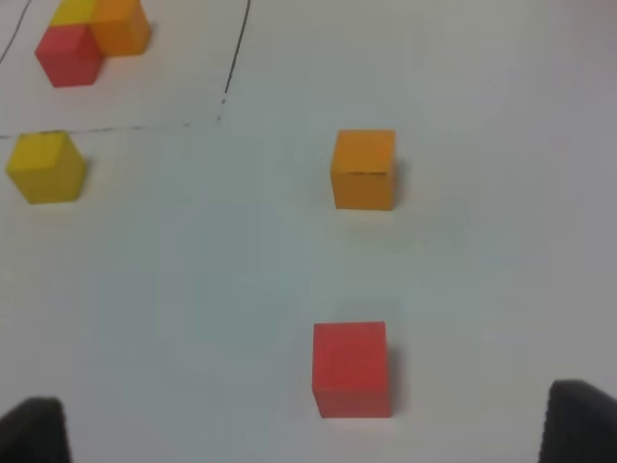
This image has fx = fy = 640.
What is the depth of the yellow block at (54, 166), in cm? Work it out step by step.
True size ≈ 6.3 cm
Opposite edges: (6, 170), (85, 165)
Apparent size = sqrt((85 - 6)^2 + (170 - 165)^2) = 79 px
Depth = focal length * true size / apparent size = 640 * 6.3 / 79 = 51.0 cm
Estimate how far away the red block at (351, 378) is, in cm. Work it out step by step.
True size ≈ 5.3 cm
Opposite edges: (351, 323), (351, 417)
Apparent size = 417 - 323 = 94 px
Depth = focal length * true size / apparent size = 640 * 5.3 / 94 = 36.1 cm
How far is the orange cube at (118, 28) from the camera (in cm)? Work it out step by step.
True size ≈ 5.9 cm
Opposite edges: (91, 28), (149, 28)
Apparent size = 149 - 91 = 58 px
Depth = focal length * true size / apparent size = 640 * 5.9 / 58 = 65.1 cm
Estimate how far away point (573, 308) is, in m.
0.386
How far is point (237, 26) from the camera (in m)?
0.643
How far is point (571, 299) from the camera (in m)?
0.391
